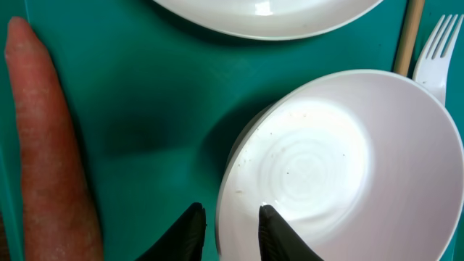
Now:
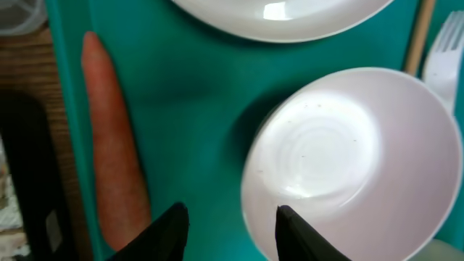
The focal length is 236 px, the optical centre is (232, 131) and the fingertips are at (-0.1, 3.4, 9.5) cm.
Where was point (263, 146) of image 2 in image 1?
[243, 161]
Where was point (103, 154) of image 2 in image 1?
[33, 177]
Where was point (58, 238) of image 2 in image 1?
out of view
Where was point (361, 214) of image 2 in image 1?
[352, 238]
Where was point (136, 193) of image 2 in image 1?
[81, 228]
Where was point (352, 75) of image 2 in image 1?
[344, 79]
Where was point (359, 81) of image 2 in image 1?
[351, 85]
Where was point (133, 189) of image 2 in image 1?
[77, 222]
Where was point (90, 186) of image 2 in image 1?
[19, 230]
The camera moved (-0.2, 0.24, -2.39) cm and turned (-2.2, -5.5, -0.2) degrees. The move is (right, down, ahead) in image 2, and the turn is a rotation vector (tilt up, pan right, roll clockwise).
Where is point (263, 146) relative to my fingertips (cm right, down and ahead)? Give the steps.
In image 1: (243, 161)
Lens distortion: small
Without the rotation = (243, 161) rotated by (2.2, 5.5, 0.2) degrees = (266, 152)
Shift in y = 152 - 146 = 6 px, too small to triangulate
Depth by eye ≈ 15.8 cm
Right of the camera = (x - centre x) * depth / focal length = (263 - 232) * 15.8 / 236 = 2.1 cm
Down from the camera = (y - centre y) * depth / focal length = (146 - 131) * 15.8 / 236 = 1.0 cm
Offset = (right, down, depth) - fingertips = (2.1, 1.0, 15.8) - (-0.1, 3.4, 9.5) = (2.2, -2.4, 6.3) cm
Would closing now pinch that exact spot? no
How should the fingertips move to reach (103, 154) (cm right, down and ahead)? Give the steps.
In image 1: (33, 177)
Lens distortion: small
Without the rotation = (33, 177) rotated by (2.2, 5.5, 0.2) degrees = (70, 164)
Shift in x = 70 - 103 = -33 px
Pixels from centre = 70 - 232 = -162 px
Depth = (focal length * move right - pixels from centre * move ahead) / shift = (236 * (-0.2) - (-162) * (-2.39)) / (-33) = (-47.2 - 387.18) / (-33) = -434.38 / (-33) = 13.2 cm
Right of the camera = (x - centre x) * depth / focal length = (103 - 232) * 13.2 / 236 = -7.2 cm
Down from the camera = (y - centre y) * depth / focal length = (154 - 131) * 13.2 / 236 = 1.3 cm
Offset = (right, down, depth) - fingertips = (-7.2, 1.3, 13.2) - (-0.1, 3.4, 9.5) = (-7.1, -2.1, 3.7) cm
Would closing now pinch that exact spot? no
